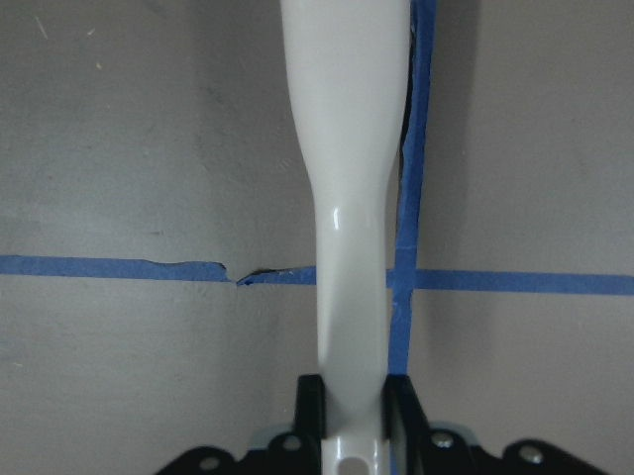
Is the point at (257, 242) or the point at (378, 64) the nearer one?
The point at (378, 64)

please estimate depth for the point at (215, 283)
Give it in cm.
22.0cm

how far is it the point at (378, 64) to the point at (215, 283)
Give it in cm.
13.2cm

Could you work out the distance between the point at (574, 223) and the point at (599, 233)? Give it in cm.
1.3cm

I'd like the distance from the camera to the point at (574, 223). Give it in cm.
20.1cm

